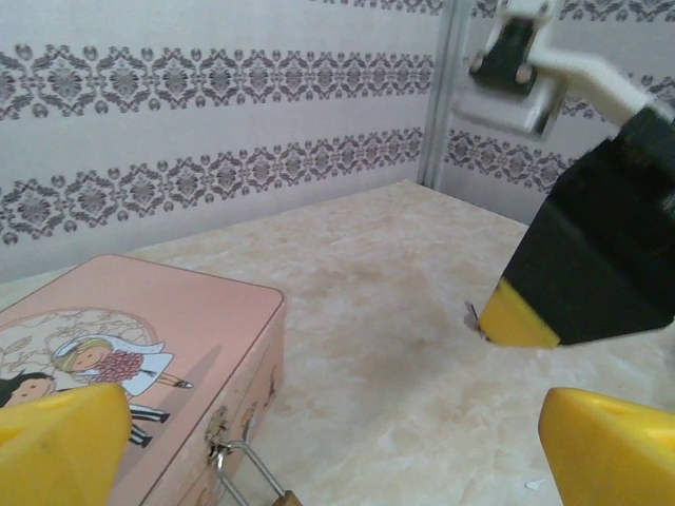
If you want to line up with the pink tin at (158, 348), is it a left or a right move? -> The pink tin at (158, 348)? left.
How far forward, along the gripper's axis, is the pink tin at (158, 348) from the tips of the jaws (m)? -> Roughly 0.137 m.
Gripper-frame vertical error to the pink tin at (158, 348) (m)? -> It's 0.093 m down in the gripper's frame.
